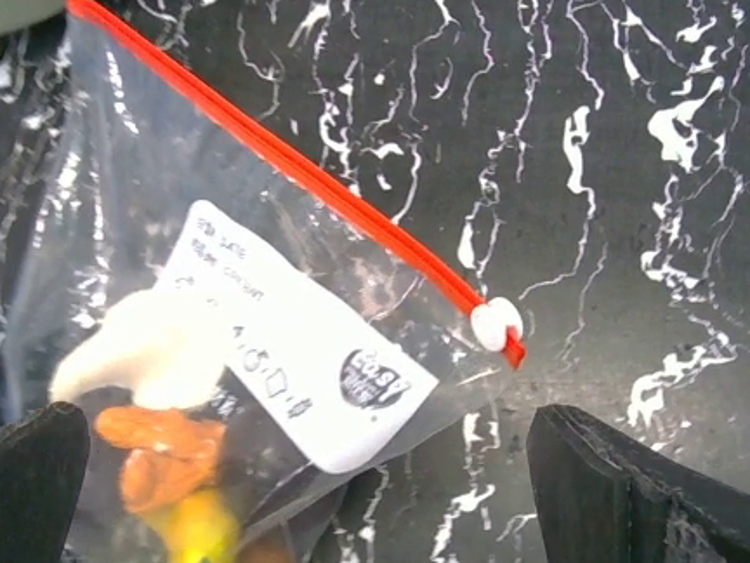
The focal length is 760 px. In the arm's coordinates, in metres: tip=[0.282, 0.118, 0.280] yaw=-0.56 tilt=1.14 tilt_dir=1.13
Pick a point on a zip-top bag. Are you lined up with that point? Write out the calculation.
Zip-top bag: at (268, 343)
Going straight down, the gripper lands at: (444, 483)
Error right in the picture ≈ -0.054 m
Error up in the picture ≈ 0.049 m
Picture right, in the arm's axes = (cos(yaw), sin(yaw)) = (cos(-0.56), sin(-0.56)) = (0.847, -0.531)
Picture up, in the arm's axes = (-sin(yaw), cos(yaw)) = (0.531, 0.847)
Move = error right * picture right + error up * picture up = -0.054 * (0.847, -0.531) + 0.049 * (0.531, 0.847) = (-0.020, 0.070) m
New position = tip + move = (0.282, 0.118) + (-0.020, 0.070) = (0.262, 0.188) m
Length of the move = sqrt((-0.020)^2 + 0.070^2) = 0.073 m
Lined up (within 0.02 m)? 0.073 >= 0.02, so no
